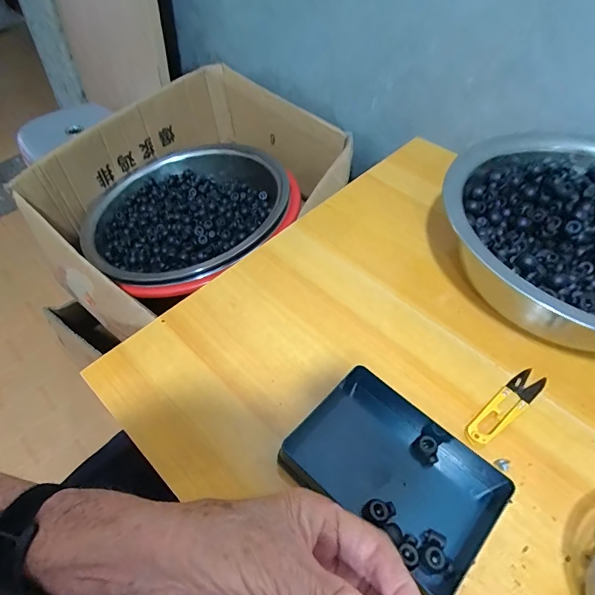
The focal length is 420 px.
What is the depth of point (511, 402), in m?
0.373
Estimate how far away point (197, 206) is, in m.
0.621
